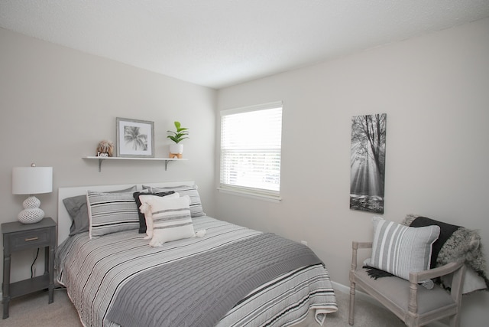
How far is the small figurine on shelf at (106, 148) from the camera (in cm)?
285.9
